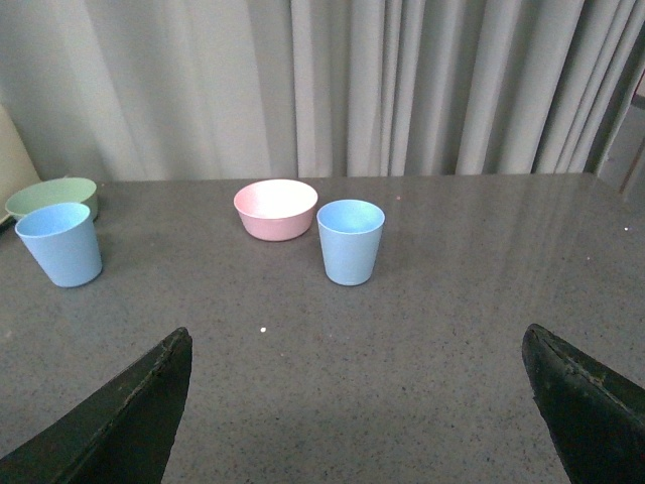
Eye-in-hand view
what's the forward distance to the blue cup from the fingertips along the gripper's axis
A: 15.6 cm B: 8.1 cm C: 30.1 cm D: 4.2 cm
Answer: C
